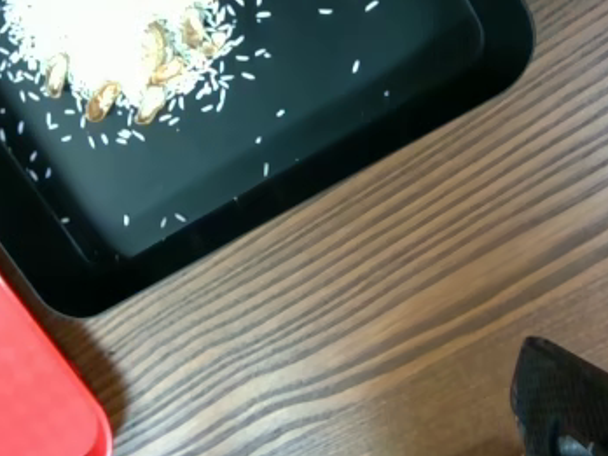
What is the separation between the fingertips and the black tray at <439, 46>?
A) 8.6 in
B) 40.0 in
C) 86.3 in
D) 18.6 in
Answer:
A
